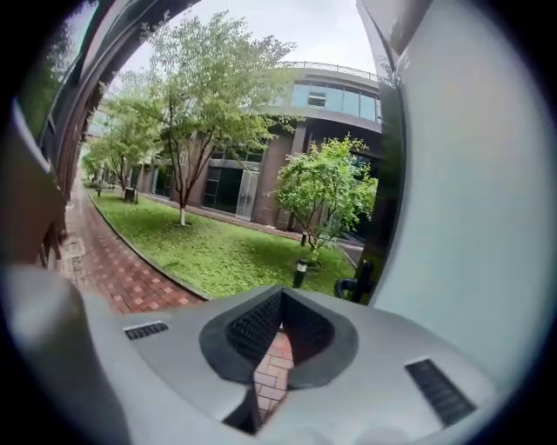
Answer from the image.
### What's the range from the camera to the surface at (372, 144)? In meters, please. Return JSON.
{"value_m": 4.81}

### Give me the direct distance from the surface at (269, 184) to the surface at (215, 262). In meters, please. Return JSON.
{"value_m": 4.95}

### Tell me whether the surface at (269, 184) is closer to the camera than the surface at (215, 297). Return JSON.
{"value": false}

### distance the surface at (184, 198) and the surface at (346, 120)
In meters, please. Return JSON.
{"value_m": 7.27}

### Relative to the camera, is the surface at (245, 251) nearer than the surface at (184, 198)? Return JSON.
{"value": true}

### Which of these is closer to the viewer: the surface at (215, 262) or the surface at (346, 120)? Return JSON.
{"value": "surface at (215, 262)"}

